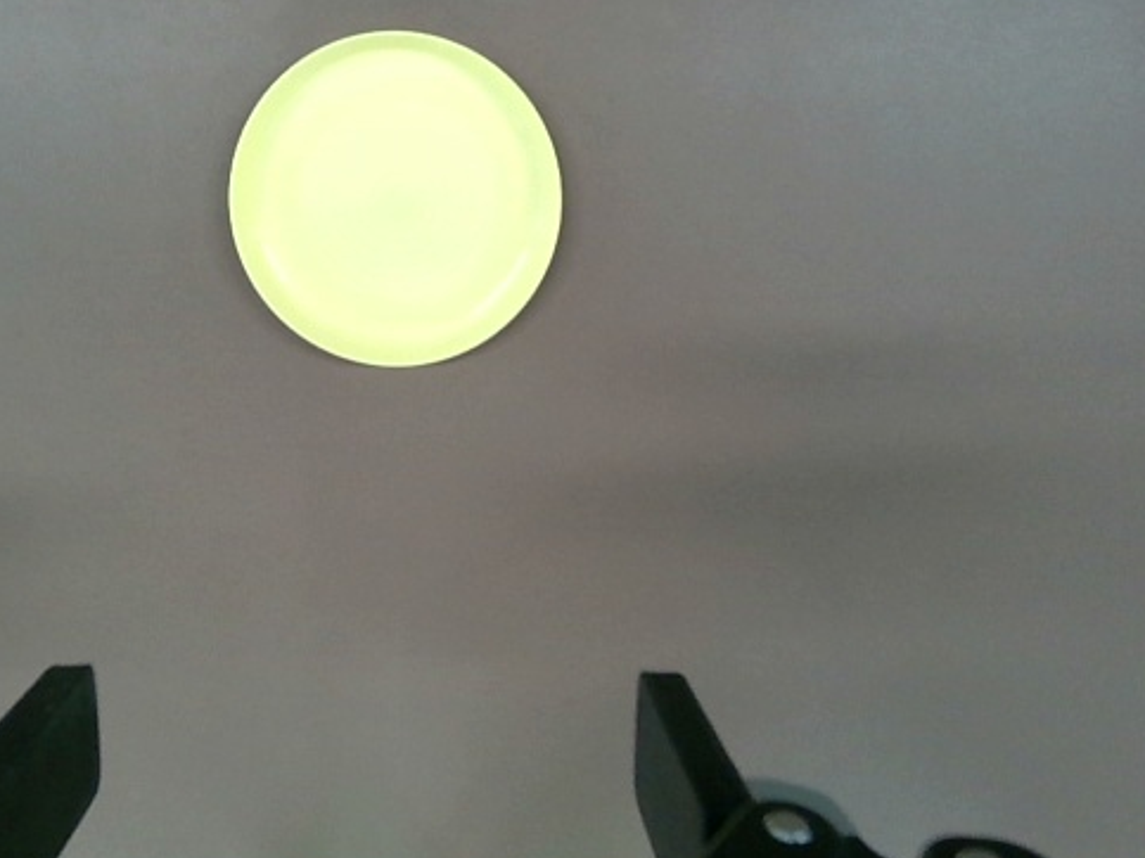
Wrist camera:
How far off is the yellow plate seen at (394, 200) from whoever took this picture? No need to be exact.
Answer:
Depth: 52 cm.
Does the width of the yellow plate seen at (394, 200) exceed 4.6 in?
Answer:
yes
